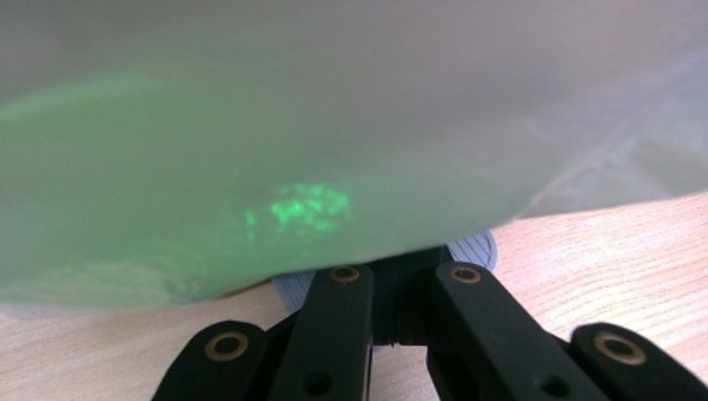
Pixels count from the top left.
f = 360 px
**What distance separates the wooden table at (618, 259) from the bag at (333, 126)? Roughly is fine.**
The distance is about 138 millimeters.

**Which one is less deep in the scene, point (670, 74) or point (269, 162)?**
Point (269, 162) sits closer.

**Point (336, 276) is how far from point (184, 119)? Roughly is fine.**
Just about 111 millimeters.

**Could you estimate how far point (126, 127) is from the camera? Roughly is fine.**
It's roughly 141 millimeters from the lens.

